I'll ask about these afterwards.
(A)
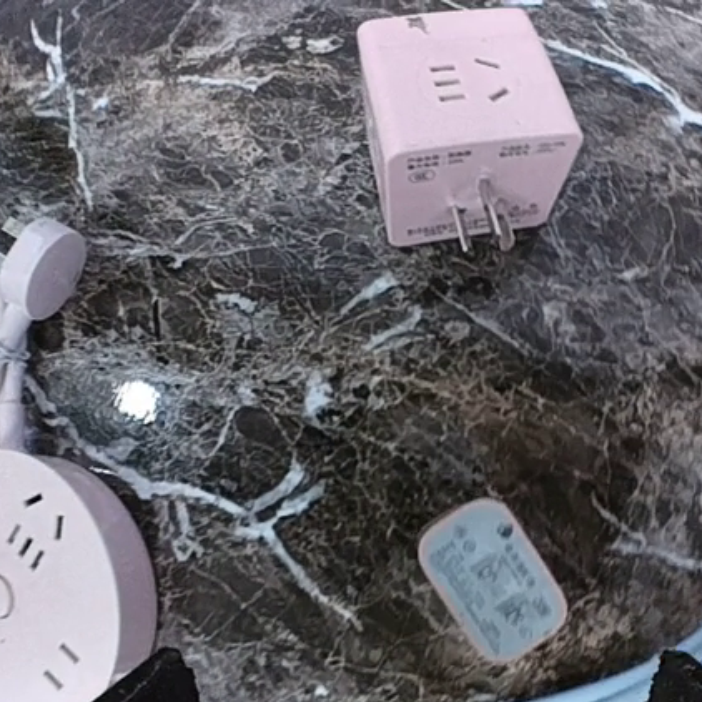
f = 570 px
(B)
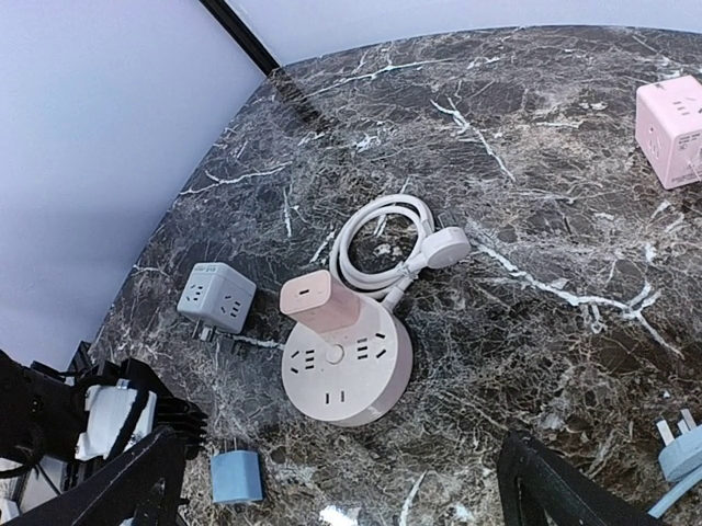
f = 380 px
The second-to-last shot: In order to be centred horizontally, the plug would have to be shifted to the left.
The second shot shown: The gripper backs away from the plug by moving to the right.
